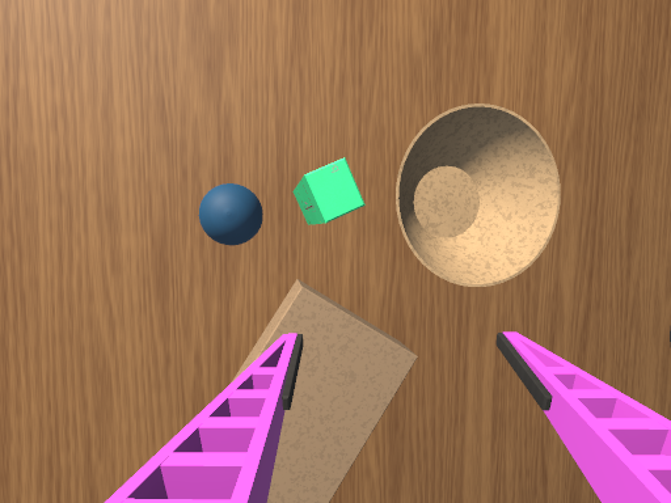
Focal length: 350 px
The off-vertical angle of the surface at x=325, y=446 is 90°.
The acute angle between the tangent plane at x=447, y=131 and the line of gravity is 32°.
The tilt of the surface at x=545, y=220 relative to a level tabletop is 67°.
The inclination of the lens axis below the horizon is 78°.
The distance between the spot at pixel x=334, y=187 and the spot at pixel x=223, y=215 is 0.066 meters.
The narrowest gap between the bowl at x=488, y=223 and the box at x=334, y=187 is 0.024 meters.
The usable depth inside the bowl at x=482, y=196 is 0.039 meters.
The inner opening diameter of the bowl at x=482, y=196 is 0.100 meters.
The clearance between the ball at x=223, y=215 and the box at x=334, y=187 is 0.022 meters.
